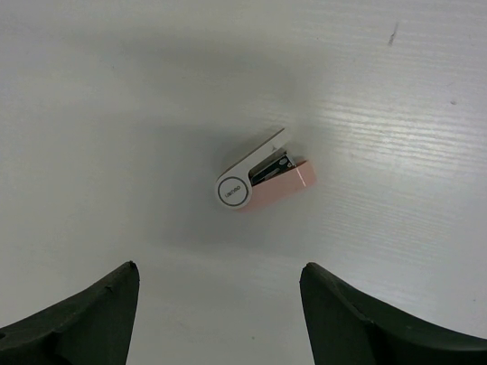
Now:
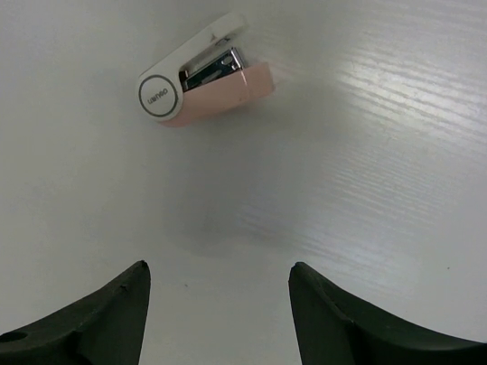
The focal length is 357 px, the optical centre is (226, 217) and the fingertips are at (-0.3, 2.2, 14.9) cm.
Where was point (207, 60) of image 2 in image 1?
[268, 162]
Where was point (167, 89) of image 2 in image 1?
[240, 186]
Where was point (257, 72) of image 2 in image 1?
[306, 168]
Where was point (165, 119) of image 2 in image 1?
[238, 207]
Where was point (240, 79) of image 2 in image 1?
[296, 175]
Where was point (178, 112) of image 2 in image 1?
[248, 201]
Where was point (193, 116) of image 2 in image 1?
[260, 204]
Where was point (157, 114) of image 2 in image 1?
[232, 204]
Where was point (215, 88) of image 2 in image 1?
[276, 182]
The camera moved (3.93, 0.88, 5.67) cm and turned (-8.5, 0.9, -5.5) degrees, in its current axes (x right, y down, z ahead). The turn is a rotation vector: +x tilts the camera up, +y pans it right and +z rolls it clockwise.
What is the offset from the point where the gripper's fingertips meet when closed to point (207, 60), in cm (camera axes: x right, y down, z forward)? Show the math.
Same point in image 1: (268, 162)
Lens distortion: small
Corrected for the turn = (268, 162) rotated by (8.5, -0.9, 5.5) degrees = (271, 111)
Parallax in x = 271 - 207 = 64 px
Pixels from centre = 271 - 226 = 45 px
Depth = (focal length * move right - pixels from centre * move ahead) / parallax = (357 * 3.93 - 45 * 5.67) / 64 = (1403.01 - 255.15) / 64 = 1147.86 / 64 = 17.9 cm
Right of the camera = (x - centre x) * depth / focal length = (207 - 226) * 17.9 / 357 = -1.0 cm
Down from the camera = (y - centre y) * depth / focal length = (60 - 217) * 17.9 / 357 = -7.9 cm
Offset = (right, down, depth) - fingertips = (-1.0, -7.9, 17.9) - (-0.3, 2.2, 14.9) = (-0.7, -10.1, 3.0) cm
Would the fingertips close on that exact spot? no
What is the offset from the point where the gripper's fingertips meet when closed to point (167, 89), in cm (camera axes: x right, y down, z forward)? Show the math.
Same point in image 1: (240, 186)
Lens distortion: small
Corrected for the turn = (240, 186) rotated by (8.5, -0.9, 5.5) degrees = (240, 133)
Parallax in x = 240 - 167 = 73 px
Pixels from centre = 240 - 226 = 14 px
Depth = (focal length * move right - pixels from centre * move ahead) / parallax = (357 * 3.93 - 14 * 5.67) / 73 = (1403.01 - 79.38) / 73 = 1323.63 / 73 = 18.1 cm
Right of the camera = (x - centre x) * depth / focal length = (167 - 226) * 18.1 / 357 = -3.0 cm
Down from the camera = (y - centre y) * depth / focal length = (89 - 217) * 18.1 / 357 = -6.5 cm
Offset = (right, down, depth) - fingertips = (-3.0, -6.5, 18.1) - (-0.3, 2.2, 14.9) = (-2.7, -8.7, 3.2) cm
Would the fingertips close on that exact spot? no
